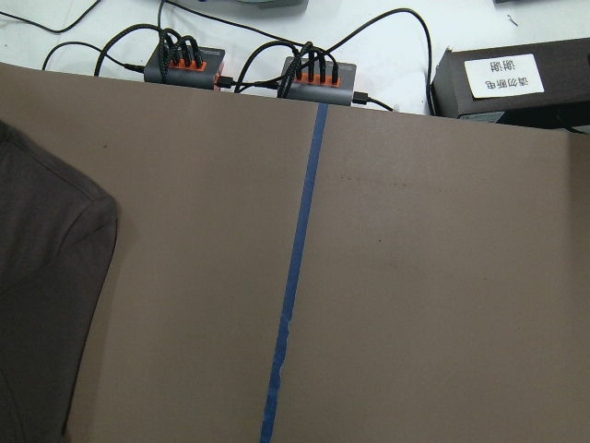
**How far is the spot at (167, 154) from me, looking through this camera? Roughly is fine. Reply in plain English.**
440 mm from the camera.

**Estimate the distance from the camera to the spot at (164, 175). Roughly is fine. Reply in plain English.**
I'd say 434 mm.

**Distance of the spot at (212, 248) from the lens? Roughly is fine. Reply in plain English.**
Close to 412 mm.

**depth from camera for the spot at (436, 394)
Roughly is fine. Reply in plain English.**
Roughly 370 mm from the viewpoint.

**What is the Euclidean distance between the spot at (511, 128) and the spot at (436, 394)? Roughly is fine. Reply in plain English.**
Estimated: 270 mm.

**what's the real distance the spot at (164, 175) to the spot at (569, 161)
Roughly is fine. Reply in plain English.**
roughly 405 mm

**Along the viewing direction, how far away is the spot at (511, 128)? Roughly is fine. Reply in plain English.**
432 mm, roughly.

**What's the distance from my viewpoint to the spot at (569, 161)? Roughly is fine. Reply in plain English.**
420 mm or so.

